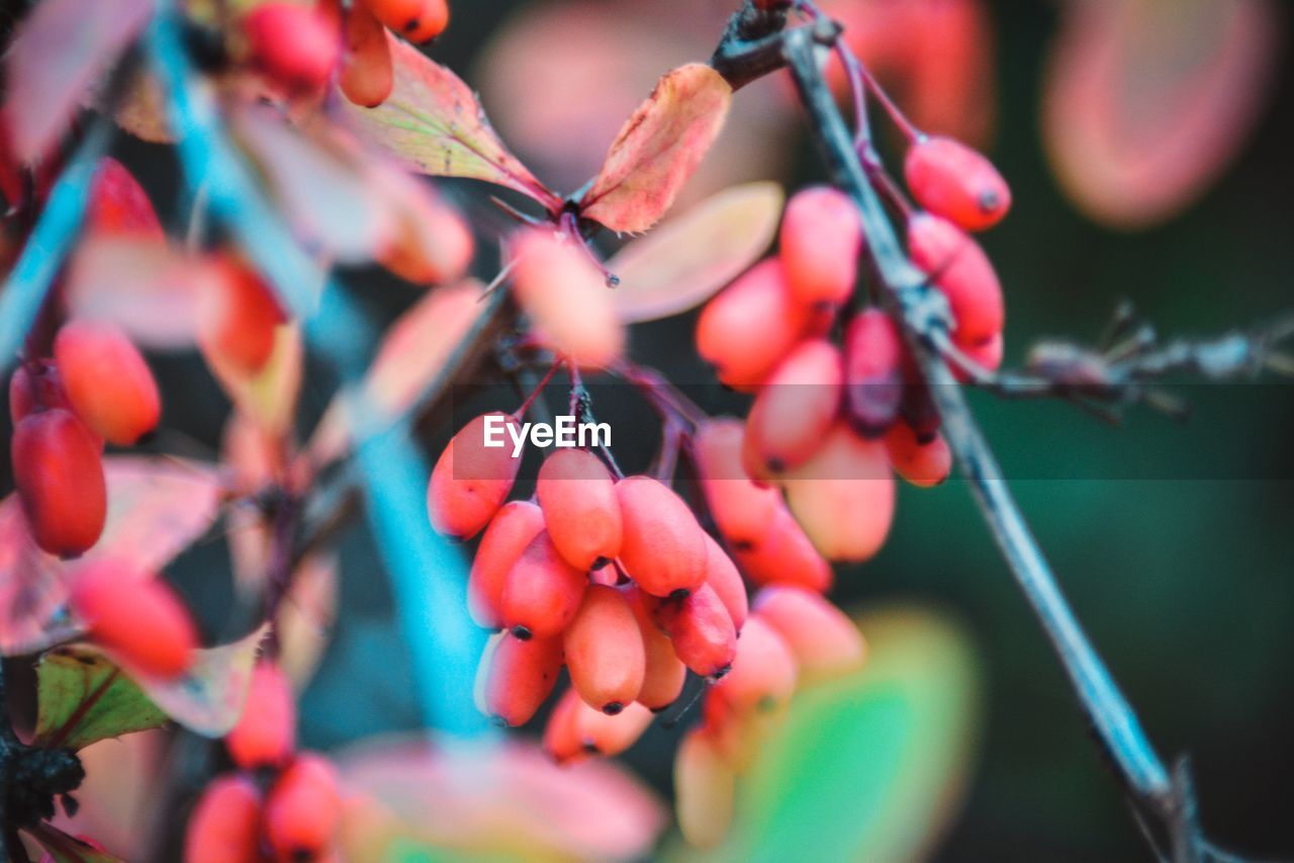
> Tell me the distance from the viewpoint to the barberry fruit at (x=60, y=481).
Approximately 9.7 centimetres.
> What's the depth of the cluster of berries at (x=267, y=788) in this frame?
Its depth is about 11.3 centimetres.
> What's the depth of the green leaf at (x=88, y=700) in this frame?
Estimated at 10.4 centimetres.
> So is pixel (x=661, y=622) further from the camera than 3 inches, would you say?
Yes
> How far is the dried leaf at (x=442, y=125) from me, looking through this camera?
Roughly 10.4 centimetres.
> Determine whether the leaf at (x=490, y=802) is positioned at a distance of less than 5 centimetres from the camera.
No
